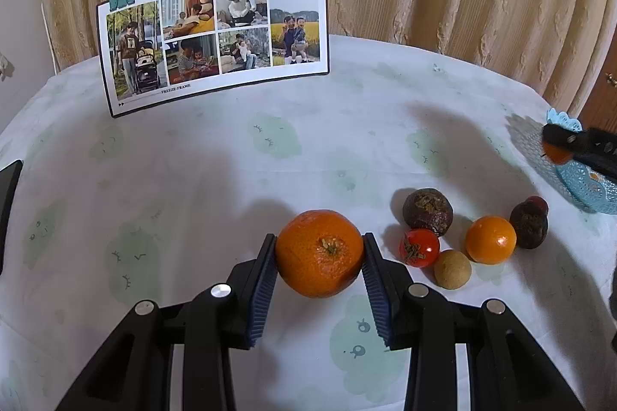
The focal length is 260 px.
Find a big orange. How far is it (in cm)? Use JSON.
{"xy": [318, 249], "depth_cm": 9.8}
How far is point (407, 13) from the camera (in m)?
0.518
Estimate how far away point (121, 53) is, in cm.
21.4
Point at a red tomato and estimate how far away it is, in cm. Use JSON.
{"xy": [418, 249], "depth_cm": 15.0}
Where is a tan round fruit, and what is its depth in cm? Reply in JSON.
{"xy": [452, 268], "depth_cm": 14.3}
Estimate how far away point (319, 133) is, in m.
0.252
